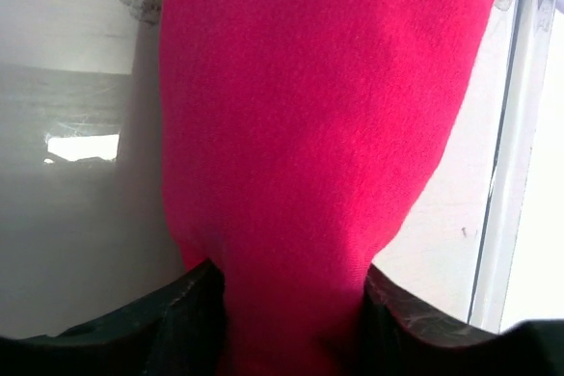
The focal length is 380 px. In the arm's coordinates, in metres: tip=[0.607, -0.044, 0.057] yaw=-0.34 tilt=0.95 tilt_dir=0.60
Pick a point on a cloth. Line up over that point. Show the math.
Cloth: at (311, 97)
Going straight down, the gripper lands at: (245, 247)
Offset right in the image ≈ -0.021 m (measured parallel to the ground, though from here the point appears right of the landing spot)
Offset up in the image ≈ 0.056 m
Image right, in the arm's axes = (cos(yaw), sin(yaw)) = (cos(-0.34), sin(-0.34)) = (0.943, -0.333)
Image up, in the arm's axes = (-sin(yaw), cos(yaw)) = (0.333, 0.943)
Move = offset right × image right + offset up × image up = -0.021 × (0.943, -0.333) + 0.056 × (0.333, 0.943) = (-0.001, 0.060) m
Goal = tip + move = (0.607, -0.044) + (-0.001, 0.060) = (0.606, 0.016) m
Distance to move = √((-0.001)² + 0.060²) = 0.060 m
Lined up before moving (within 0.02 m)? 0.060 ≥ 0.02, so no
